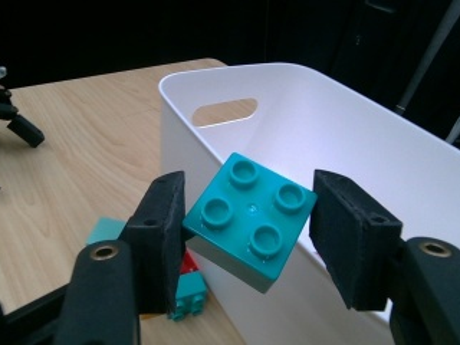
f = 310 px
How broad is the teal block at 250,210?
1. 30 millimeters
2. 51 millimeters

1.

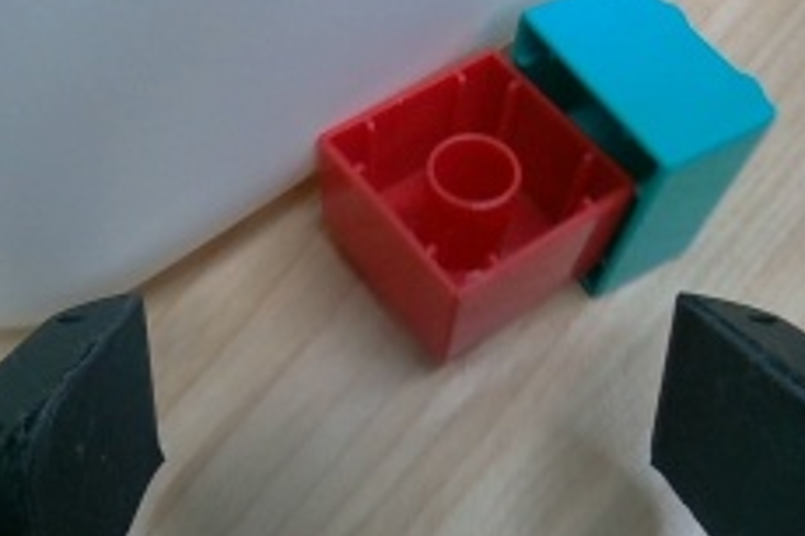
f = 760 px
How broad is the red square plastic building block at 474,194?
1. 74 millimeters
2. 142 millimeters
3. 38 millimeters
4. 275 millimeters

3.

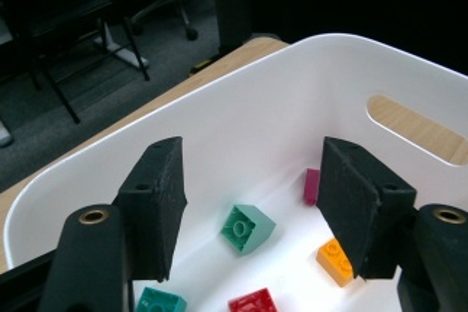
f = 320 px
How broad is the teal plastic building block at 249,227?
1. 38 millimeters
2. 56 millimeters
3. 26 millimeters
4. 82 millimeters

1.

